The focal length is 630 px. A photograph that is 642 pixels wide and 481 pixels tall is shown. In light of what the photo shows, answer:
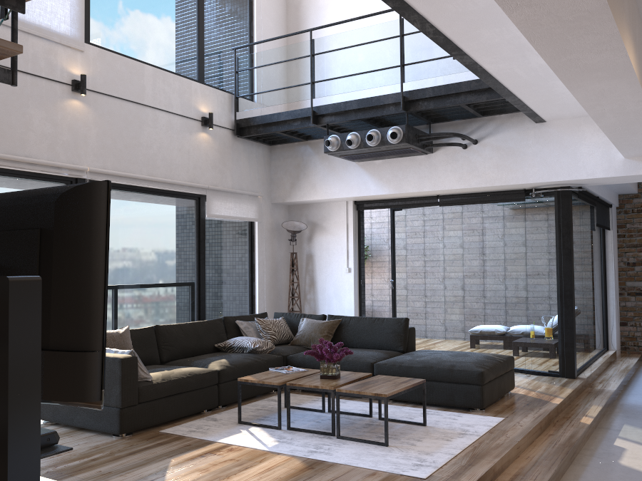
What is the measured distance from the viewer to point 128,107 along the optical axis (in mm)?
6232

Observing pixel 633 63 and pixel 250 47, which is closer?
pixel 633 63

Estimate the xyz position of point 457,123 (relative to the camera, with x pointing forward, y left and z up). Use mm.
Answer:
(6921, -1494, 1279)

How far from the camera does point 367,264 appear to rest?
11.5m

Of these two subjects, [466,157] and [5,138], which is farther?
[466,157]

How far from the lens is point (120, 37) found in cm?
625

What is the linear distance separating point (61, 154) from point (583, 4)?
454 centimetres

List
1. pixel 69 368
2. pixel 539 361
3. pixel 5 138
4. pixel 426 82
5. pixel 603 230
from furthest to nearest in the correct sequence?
pixel 603 230, pixel 426 82, pixel 539 361, pixel 5 138, pixel 69 368

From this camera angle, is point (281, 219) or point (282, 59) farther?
point (281, 219)

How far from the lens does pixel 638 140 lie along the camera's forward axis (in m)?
5.19

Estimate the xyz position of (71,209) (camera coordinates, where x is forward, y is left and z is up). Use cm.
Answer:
(211, 83, 10)

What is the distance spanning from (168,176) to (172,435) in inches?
118

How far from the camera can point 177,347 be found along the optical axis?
593cm

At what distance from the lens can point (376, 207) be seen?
7.92 meters

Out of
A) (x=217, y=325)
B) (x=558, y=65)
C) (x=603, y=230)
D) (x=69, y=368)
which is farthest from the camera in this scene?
(x=603, y=230)

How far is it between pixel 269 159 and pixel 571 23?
5833 millimetres

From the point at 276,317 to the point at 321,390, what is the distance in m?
2.71

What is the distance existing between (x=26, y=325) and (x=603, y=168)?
5.91 m

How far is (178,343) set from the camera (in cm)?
597

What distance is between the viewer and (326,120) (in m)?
7.00

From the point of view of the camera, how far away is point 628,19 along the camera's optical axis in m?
3.11

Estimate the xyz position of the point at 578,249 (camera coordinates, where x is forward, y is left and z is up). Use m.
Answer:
(7.33, -2.99, -0.10)

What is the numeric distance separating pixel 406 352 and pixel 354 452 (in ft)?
7.81
